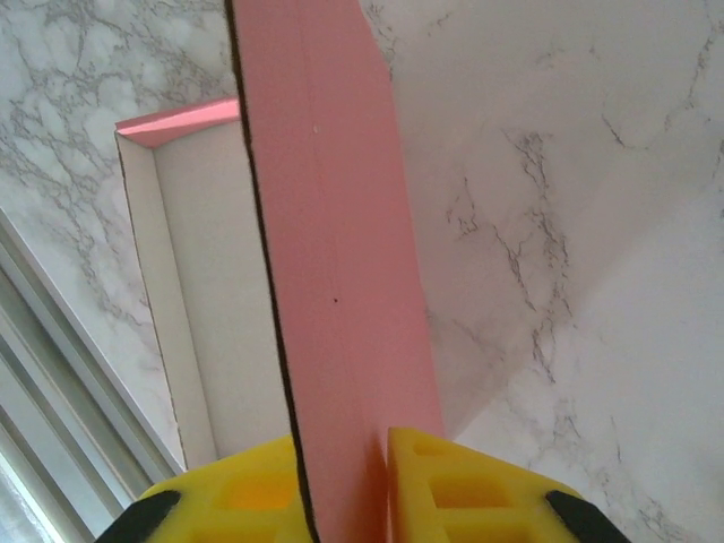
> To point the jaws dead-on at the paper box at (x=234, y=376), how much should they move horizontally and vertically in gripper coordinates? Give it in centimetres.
left: 7.4 / down: 8.5
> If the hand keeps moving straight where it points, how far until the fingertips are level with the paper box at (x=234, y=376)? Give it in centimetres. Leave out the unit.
13.4
